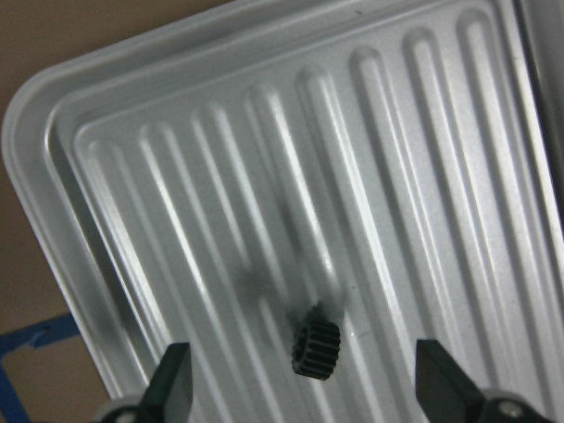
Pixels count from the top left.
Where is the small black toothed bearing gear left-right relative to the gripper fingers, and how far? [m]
0.005 m to the right

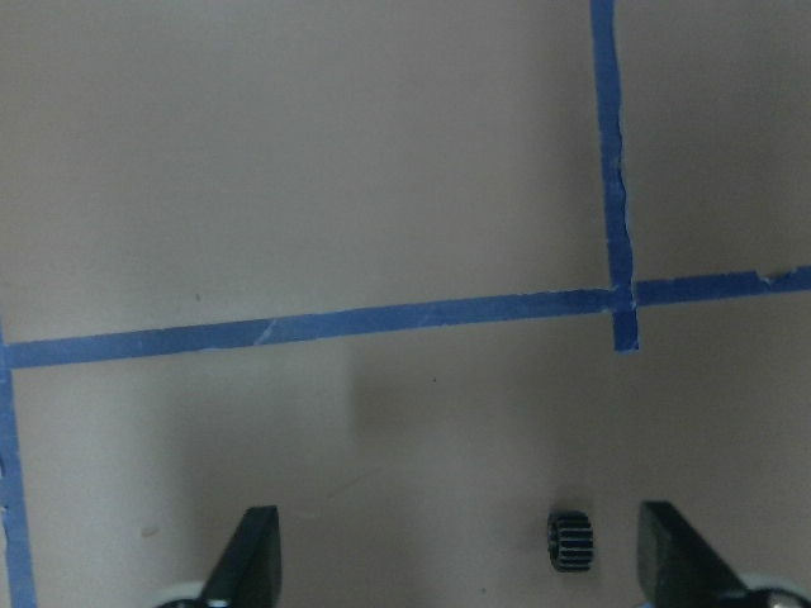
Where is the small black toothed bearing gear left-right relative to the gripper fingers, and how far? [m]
0.049 m to the right

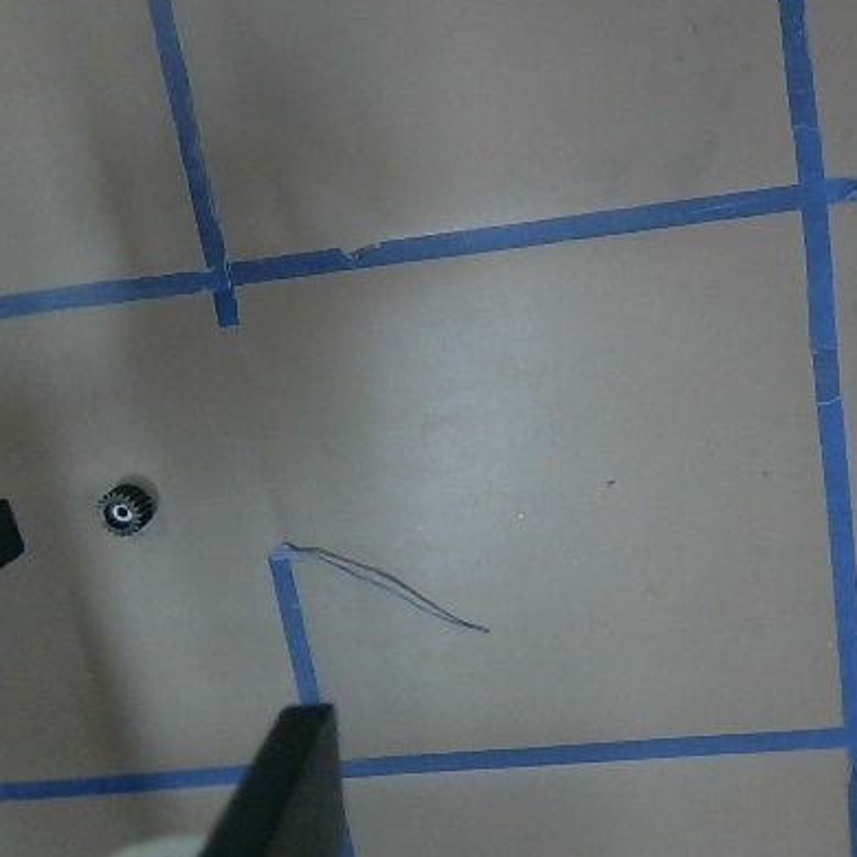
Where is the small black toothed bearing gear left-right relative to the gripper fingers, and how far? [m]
0.209 m to the left

